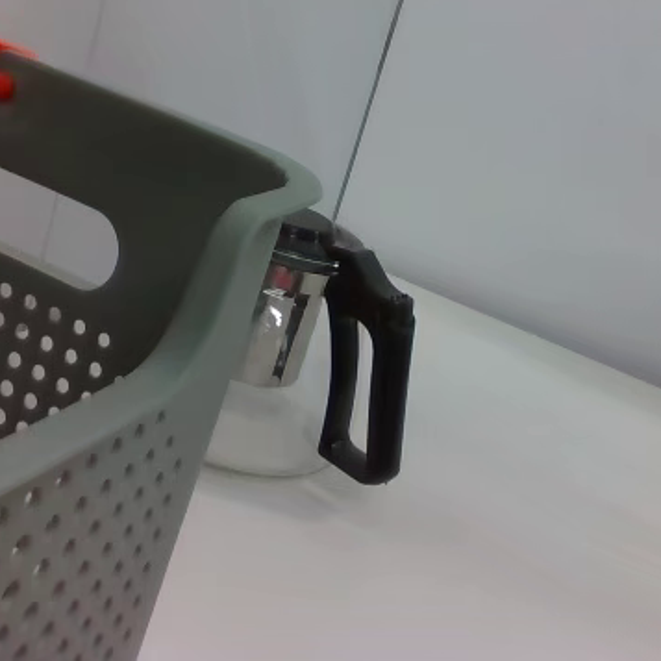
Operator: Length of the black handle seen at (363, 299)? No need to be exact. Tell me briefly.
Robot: Looks like 11 cm.
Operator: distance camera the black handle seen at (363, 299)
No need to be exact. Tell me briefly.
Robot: That's 52 cm.
